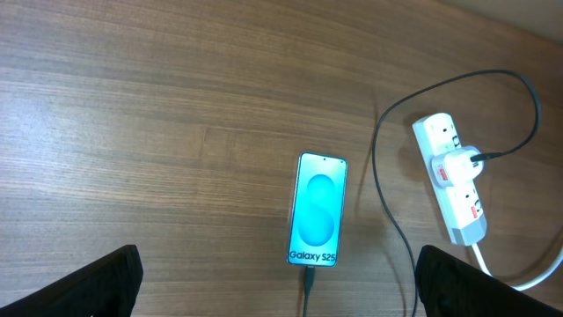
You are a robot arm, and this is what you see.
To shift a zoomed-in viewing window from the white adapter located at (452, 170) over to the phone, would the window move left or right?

left

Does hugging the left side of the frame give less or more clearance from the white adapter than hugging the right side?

more

